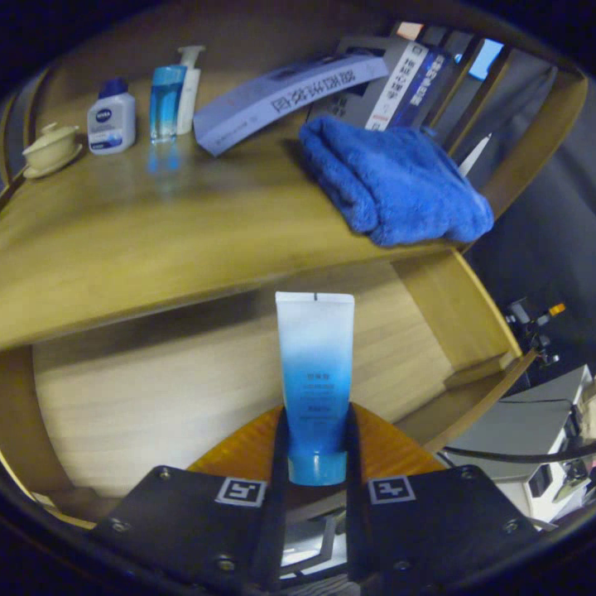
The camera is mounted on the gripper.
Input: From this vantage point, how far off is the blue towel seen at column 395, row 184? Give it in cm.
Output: 18.6 centimeters
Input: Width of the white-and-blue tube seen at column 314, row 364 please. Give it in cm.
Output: 3.2 centimeters
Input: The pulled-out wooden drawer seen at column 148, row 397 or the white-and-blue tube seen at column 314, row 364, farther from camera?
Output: the pulled-out wooden drawer
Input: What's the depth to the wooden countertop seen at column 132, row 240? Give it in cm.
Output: 15.5 centimeters
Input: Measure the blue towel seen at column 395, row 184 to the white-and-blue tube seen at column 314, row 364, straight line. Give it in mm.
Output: 167 millimeters
